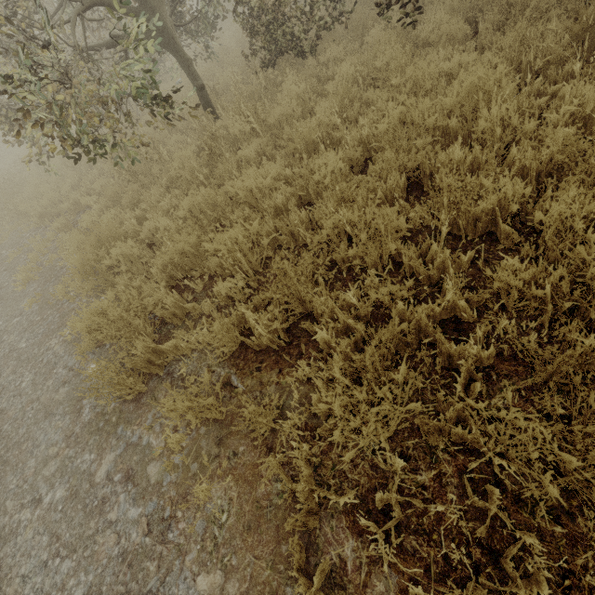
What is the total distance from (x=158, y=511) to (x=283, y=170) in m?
4.20

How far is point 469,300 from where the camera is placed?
2363 mm

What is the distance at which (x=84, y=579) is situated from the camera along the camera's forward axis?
230 centimetres

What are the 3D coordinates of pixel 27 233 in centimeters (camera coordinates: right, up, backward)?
(-802, 189, -884)

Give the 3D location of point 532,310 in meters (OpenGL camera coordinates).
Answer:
(1.72, -0.10, -2.18)

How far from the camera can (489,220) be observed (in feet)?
8.84

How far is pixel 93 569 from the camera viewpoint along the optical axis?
2.32 metres

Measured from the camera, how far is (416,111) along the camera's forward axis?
11.1ft

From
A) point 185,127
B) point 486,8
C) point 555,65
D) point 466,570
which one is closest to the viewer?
point 466,570

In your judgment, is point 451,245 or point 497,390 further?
point 451,245

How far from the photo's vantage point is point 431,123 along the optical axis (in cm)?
340

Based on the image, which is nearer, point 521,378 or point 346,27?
point 521,378

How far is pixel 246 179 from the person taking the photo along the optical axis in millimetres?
3855

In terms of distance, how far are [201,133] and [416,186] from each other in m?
5.47

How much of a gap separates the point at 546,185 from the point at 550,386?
1936 mm

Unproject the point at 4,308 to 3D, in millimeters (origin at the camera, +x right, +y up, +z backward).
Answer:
(-6039, -220, -6125)

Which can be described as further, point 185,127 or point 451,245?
point 185,127

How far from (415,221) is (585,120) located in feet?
6.22

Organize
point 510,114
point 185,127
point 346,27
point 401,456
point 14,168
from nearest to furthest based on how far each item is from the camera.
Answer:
point 401,456 → point 510,114 → point 346,27 → point 185,127 → point 14,168

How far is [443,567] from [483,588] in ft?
0.61

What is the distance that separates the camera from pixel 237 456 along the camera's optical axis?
2424 millimetres

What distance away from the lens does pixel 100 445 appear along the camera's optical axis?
3.03 metres

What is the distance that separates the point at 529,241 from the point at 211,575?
11.7 ft
